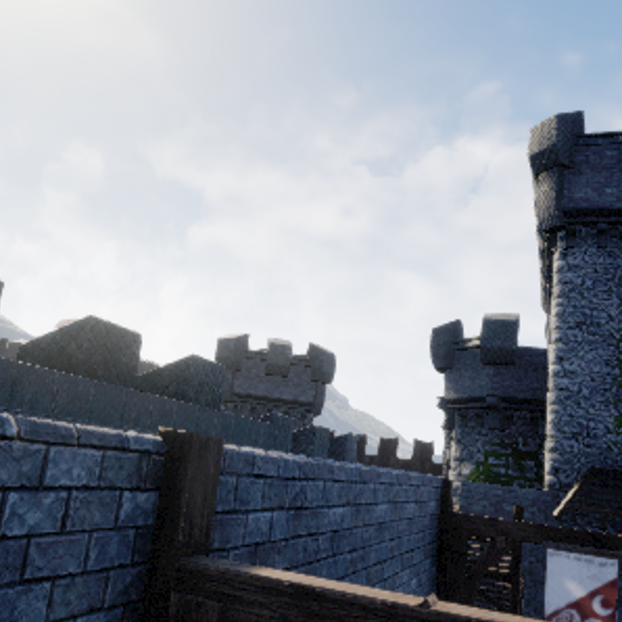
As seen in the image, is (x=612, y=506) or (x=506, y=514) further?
(x=506, y=514)

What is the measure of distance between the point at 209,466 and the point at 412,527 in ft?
23.6

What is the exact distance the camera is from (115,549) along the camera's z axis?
10.5ft

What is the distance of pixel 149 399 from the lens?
9.82 m

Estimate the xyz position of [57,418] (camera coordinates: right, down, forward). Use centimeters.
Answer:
(-310, 132, 801)

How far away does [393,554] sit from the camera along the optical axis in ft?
29.6

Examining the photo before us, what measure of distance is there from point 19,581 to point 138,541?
2.69ft

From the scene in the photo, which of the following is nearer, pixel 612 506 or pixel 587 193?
pixel 612 506

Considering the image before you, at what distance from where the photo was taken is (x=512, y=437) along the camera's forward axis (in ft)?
87.9

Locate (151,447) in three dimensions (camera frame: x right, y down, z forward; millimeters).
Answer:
(-845, 725, 3476)

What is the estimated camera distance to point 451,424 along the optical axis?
2949cm

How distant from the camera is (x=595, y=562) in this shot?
11316 mm

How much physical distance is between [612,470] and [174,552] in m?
20.5

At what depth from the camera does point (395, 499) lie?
9.04 metres

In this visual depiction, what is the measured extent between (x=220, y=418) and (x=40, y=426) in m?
9.31

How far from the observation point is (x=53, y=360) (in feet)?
31.3

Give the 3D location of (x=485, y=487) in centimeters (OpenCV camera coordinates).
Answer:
(566, 581, 2192)

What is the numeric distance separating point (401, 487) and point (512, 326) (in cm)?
1884

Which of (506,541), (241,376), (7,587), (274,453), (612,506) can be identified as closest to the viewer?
(7,587)

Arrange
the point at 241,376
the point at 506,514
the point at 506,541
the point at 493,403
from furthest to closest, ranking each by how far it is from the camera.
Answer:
the point at 241,376
the point at 493,403
the point at 506,514
the point at 506,541

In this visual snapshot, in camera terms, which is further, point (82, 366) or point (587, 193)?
point (587, 193)

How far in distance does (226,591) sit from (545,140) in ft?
76.2

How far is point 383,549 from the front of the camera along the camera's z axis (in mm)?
8470
